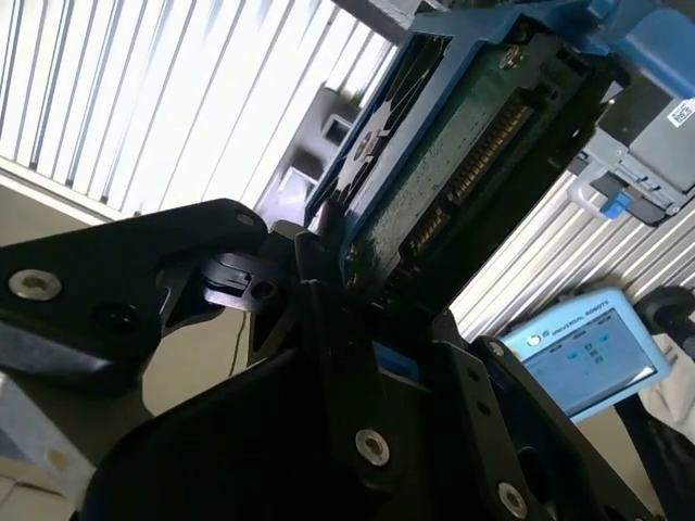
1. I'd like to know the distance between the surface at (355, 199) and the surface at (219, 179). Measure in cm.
Approximately 38.7cm.
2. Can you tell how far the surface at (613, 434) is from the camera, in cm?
Approximately 191.0cm.
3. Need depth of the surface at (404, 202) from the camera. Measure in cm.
Approximately 11.4cm.
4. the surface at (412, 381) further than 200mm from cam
Nope.
